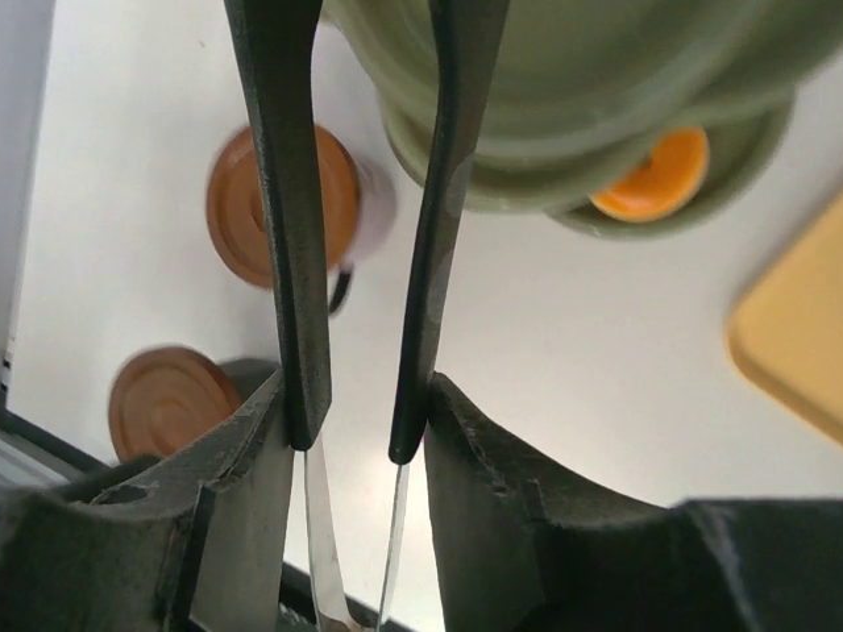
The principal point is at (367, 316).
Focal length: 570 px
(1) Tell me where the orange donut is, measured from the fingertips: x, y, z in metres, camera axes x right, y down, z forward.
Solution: (0.170, -0.091, 0.176)
